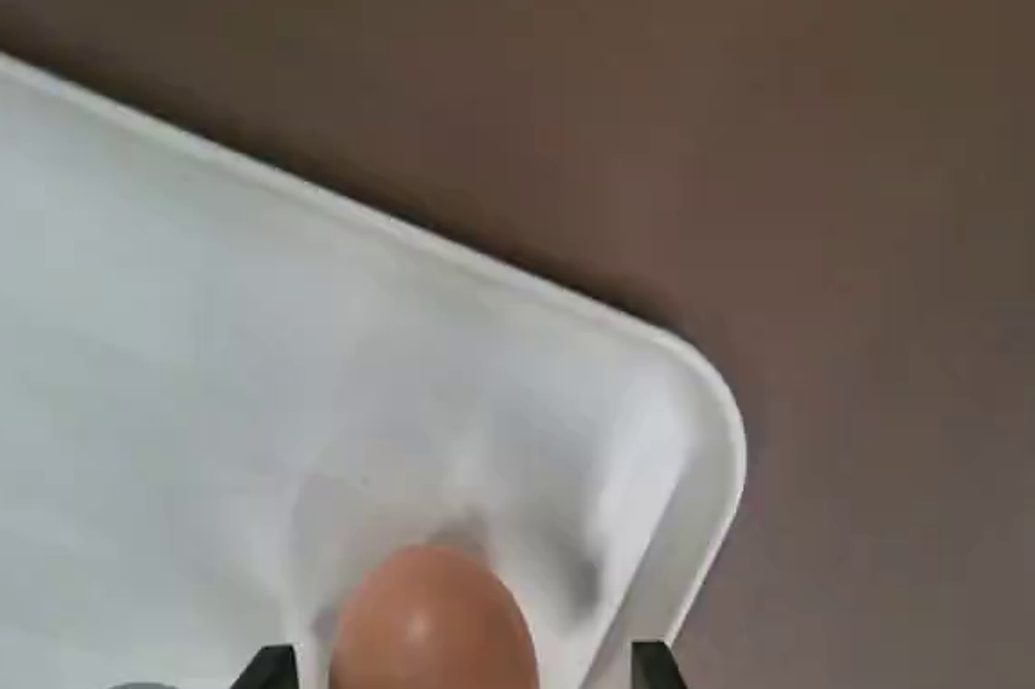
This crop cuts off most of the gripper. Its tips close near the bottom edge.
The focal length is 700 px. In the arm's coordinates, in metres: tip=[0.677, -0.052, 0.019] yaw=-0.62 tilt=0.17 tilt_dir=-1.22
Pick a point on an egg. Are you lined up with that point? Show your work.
Egg: at (431, 662)
Going straight down, the gripper lands at: (469, 659)
Error right in the image ~ -0.008 m
Error up in the image ~ 0.014 m
Image right, in the arm's axes = (cos(yaw), sin(yaw)) = (cos(-0.62), sin(-0.62)) = (0.814, -0.581)
Image up, in the arm's axes = (-sin(yaw), cos(yaw)) = (0.581, 0.814)
Move = error right * image right + error up * image up = -0.008 * (0.814, -0.581) + 0.014 * (0.581, 0.814) = (0.002, 0.016) m
New position = tip + move = (0.677, -0.052) + (0.002, 0.016) = (0.679, -0.036) m
Length of the move = sqrt(0.002**2 + 0.016**2) = 0.016 m
Lined up (within 0.02 m)? 0.016 < 0.02, so yes
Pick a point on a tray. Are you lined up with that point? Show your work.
Tray: at (220, 384)
Going straight down, the gripper lands at: (469, 659)
Error right in the image ~ -0.050 m
Error up in the image ~ 0.063 m
Image right, in the arm's axes = (cos(yaw), sin(yaw)) = (cos(-0.62), sin(-0.62)) = (0.814, -0.581)
Image up, in the arm's axes = (-sin(yaw), cos(yaw)) = (0.581, 0.814)
Move = error right * image right + error up * image up = -0.050 * (0.814, -0.581) + 0.063 * (0.581, 0.814) = (-0.004, 0.080) m
New position = tip + move = (0.677, -0.052) + (-0.004, 0.080) = (0.673, 0.028) m
Length of the move = sqrt((-0.004)**2 + 0.080**2) = 0.080 m
Lined up (within 0.02 m)? 0.080 >= 0.02, so no
